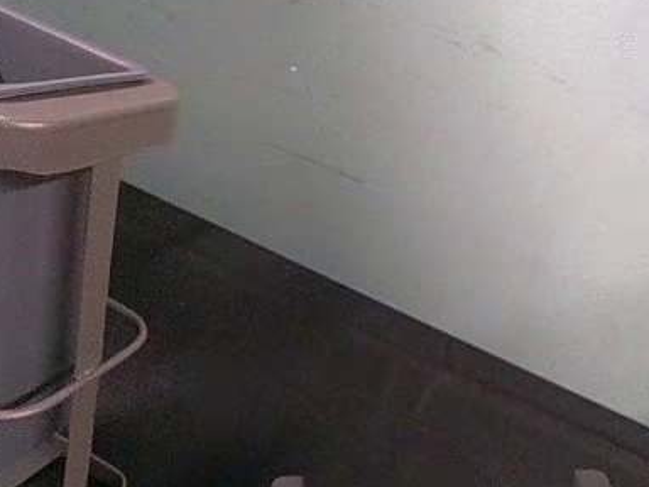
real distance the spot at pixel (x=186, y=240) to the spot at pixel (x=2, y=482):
214 mm
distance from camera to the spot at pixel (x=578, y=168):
634 mm
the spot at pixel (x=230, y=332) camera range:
370 mm
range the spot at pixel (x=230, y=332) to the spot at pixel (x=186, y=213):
121 mm
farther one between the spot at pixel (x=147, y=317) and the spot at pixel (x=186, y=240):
the spot at pixel (x=186, y=240)
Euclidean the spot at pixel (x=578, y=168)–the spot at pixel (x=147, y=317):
451 mm
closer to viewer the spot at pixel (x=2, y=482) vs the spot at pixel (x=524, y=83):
the spot at pixel (x=2, y=482)
